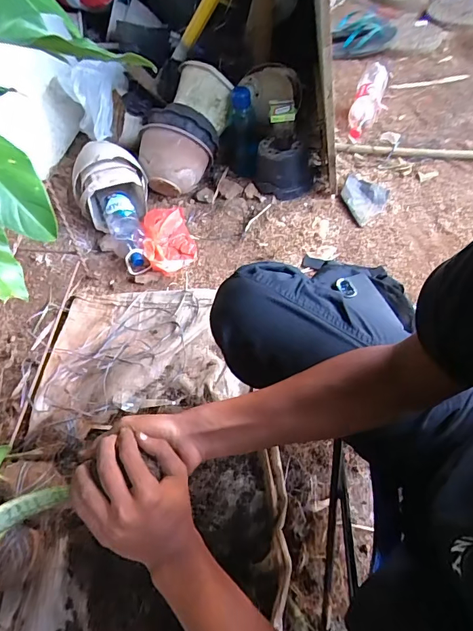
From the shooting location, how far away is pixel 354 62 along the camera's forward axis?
144.4cm

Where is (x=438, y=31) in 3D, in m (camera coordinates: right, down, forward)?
(0.705, -0.992, 1.450)

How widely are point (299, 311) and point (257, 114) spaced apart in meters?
0.906

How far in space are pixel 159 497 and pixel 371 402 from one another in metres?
0.228

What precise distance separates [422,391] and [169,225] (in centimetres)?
86.5

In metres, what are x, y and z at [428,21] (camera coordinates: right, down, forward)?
(0.686, -1.049, 1.480)

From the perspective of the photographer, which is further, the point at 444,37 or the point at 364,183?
the point at 444,37

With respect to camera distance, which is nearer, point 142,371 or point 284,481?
point 284,481

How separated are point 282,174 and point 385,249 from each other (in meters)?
0.337

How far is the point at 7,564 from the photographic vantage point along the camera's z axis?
25.70 inches

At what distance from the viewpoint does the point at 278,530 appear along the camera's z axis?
704 mm

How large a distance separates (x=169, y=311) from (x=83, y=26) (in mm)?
1328

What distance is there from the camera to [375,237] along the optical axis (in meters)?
1.083

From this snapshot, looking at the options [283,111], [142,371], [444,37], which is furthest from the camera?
[444,37]

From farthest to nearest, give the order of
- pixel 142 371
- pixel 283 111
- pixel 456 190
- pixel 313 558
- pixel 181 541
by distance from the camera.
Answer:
pixel 456 190 → pixel 283 111 → pixel 142 371 → pixel 313 558 → pixel 181 541

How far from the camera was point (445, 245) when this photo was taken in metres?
1.045

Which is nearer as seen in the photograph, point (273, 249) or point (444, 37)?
point (273, 249)

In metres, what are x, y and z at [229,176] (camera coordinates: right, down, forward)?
(-0.022, -0.425, 1.264)

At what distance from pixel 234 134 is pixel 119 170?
34.5 centimetres

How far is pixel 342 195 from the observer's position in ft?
3.735

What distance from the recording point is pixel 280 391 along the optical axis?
45.1 centimetres

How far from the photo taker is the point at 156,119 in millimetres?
1114

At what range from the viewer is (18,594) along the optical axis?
678 mm
